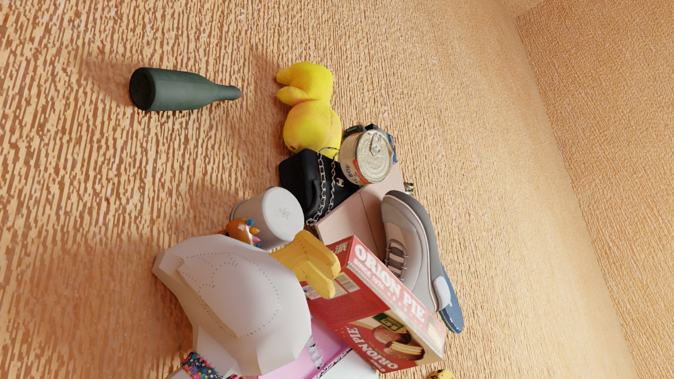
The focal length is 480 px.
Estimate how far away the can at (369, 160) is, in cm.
77.3
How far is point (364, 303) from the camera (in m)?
0.667
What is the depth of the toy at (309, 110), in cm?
86.8
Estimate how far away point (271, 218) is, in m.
0.660
